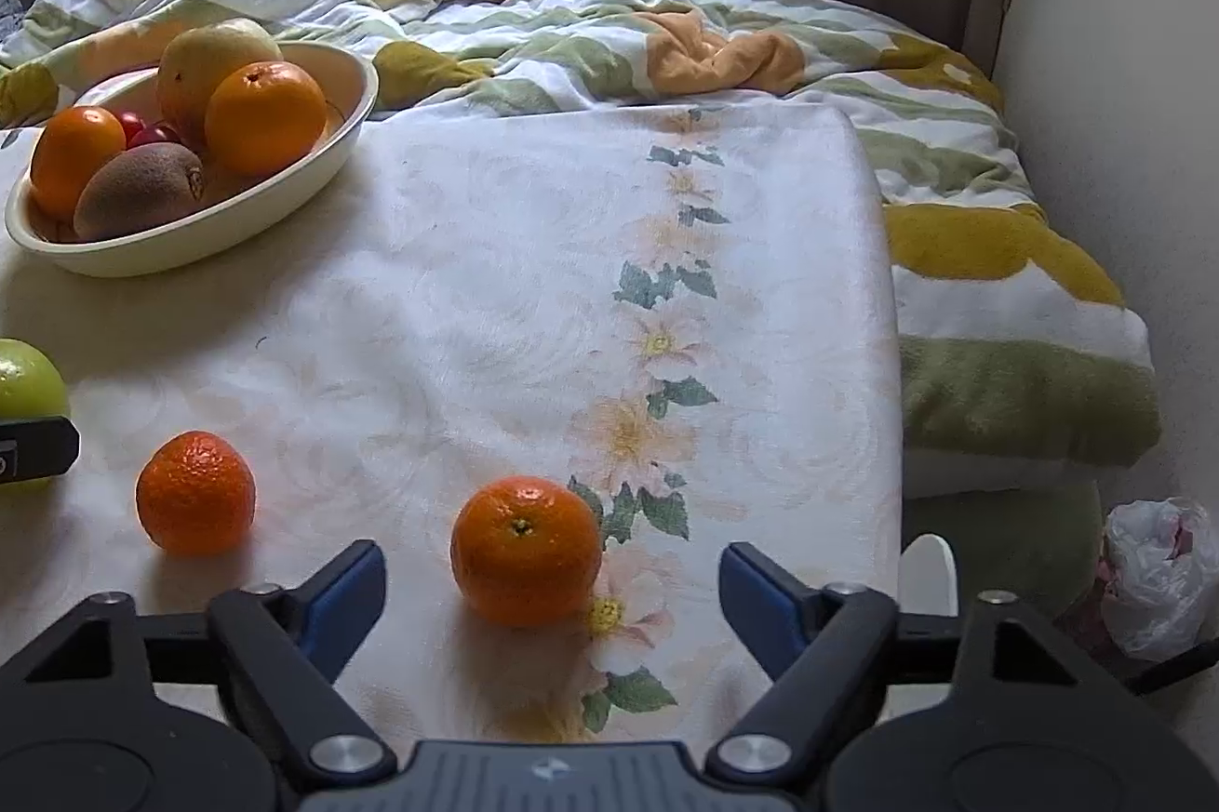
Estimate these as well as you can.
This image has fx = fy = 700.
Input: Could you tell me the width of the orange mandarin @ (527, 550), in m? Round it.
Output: 0.04 m.
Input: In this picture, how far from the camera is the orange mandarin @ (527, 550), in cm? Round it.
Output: 15 cm.
